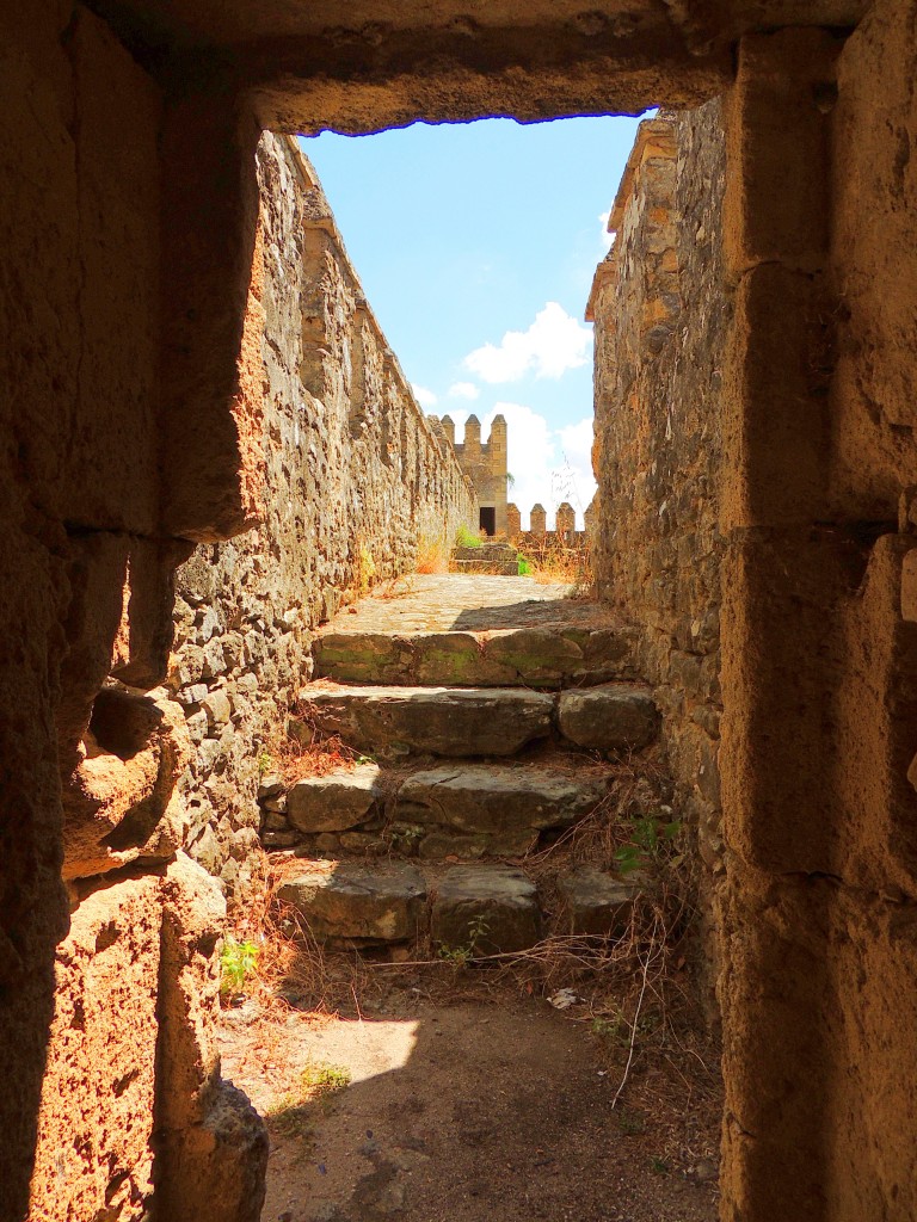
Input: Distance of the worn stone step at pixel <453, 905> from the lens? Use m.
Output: It's 2.639 m away.
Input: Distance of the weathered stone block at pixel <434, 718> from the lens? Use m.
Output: It's 3.208 m away.
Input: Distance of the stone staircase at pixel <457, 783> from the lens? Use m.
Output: It's 2.970 m away.
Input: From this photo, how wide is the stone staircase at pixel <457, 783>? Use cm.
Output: roughly 117.5 cm
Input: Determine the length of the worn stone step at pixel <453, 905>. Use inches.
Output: I'd say 38.0 in.
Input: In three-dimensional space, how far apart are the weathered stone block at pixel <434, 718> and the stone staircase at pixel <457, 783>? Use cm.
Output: approx 30.3 cm
